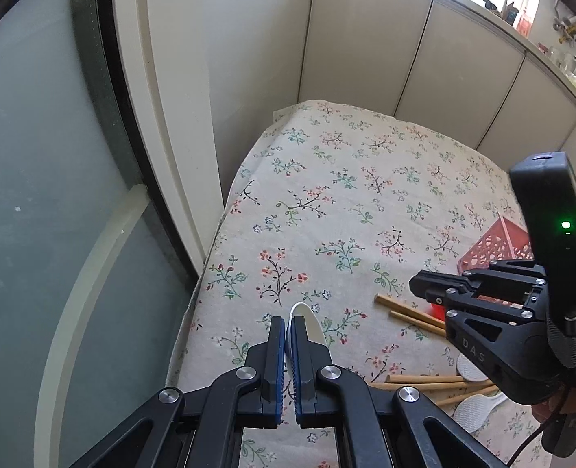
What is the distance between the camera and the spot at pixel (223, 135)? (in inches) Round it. 19 inches
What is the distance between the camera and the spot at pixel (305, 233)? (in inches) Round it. 11 inches
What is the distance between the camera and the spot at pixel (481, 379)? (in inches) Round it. 7 inches
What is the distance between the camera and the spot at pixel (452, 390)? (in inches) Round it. 7 inches
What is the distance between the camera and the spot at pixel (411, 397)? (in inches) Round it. 2 inches
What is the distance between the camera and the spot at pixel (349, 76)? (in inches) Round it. 32 inches
